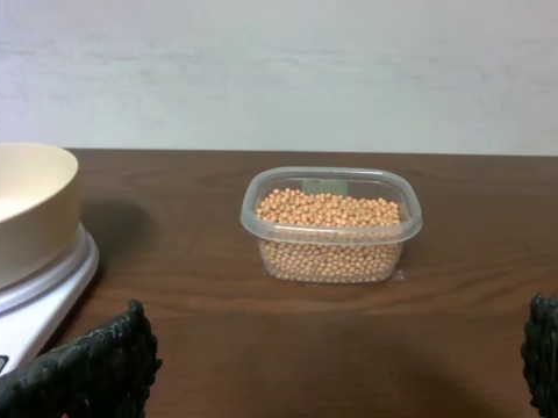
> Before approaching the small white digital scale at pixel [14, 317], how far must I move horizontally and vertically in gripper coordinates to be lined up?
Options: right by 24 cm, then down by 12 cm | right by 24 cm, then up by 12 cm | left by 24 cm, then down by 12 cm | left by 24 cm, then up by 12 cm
left by 24 cm, then down by 12 cm
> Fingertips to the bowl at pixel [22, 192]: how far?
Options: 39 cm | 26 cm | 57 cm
39 cm
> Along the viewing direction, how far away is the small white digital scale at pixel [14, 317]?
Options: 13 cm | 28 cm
28 cm
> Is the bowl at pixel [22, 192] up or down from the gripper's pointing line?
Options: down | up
down
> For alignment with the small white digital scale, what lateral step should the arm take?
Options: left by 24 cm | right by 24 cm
left by 24 cm
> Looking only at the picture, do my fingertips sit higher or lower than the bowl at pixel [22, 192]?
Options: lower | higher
lower
